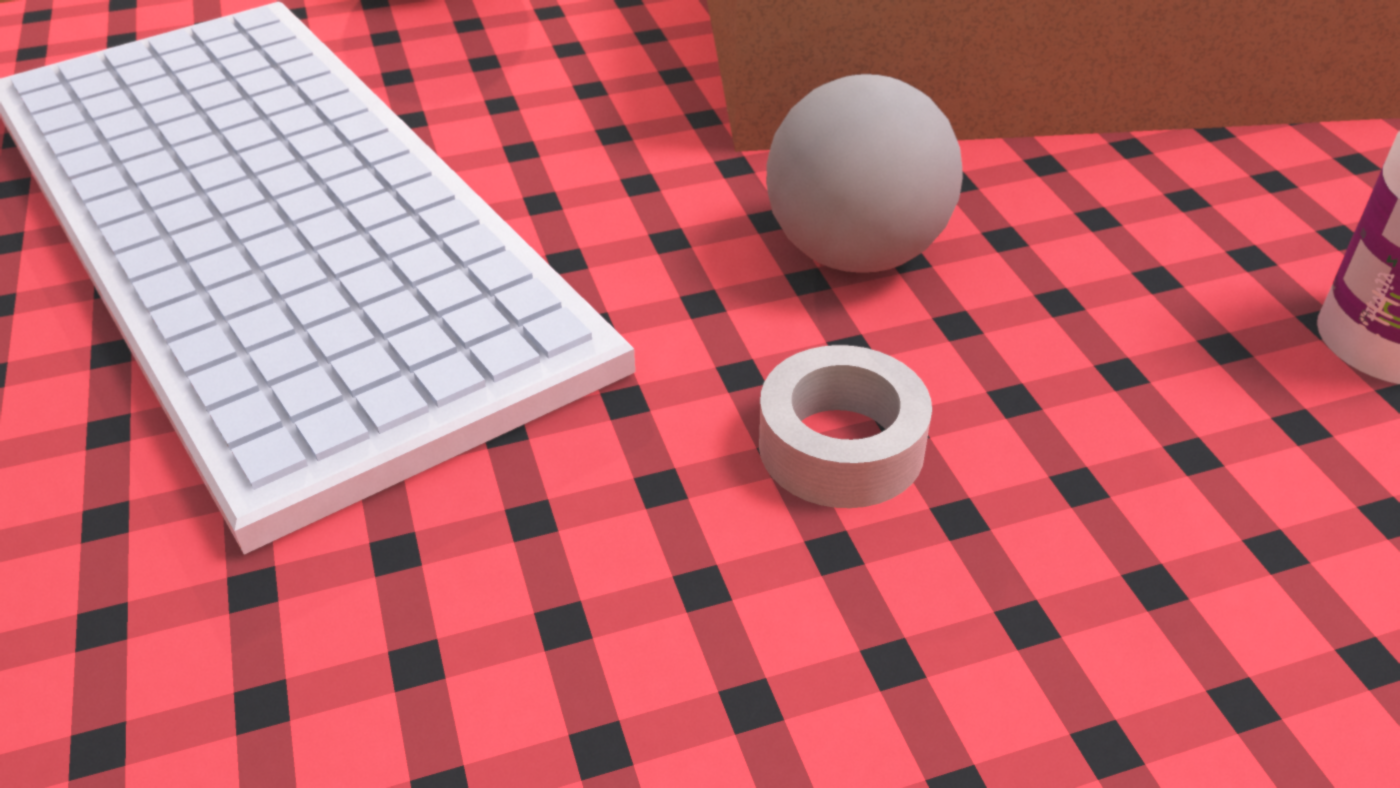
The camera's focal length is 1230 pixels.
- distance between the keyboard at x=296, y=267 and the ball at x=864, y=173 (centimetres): 19
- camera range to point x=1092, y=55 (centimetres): 48
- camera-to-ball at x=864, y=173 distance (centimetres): 39
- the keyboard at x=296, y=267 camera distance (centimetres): 41
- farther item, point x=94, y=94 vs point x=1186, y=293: point x=94, y=94
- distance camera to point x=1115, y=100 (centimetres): 49
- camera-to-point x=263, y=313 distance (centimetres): 40
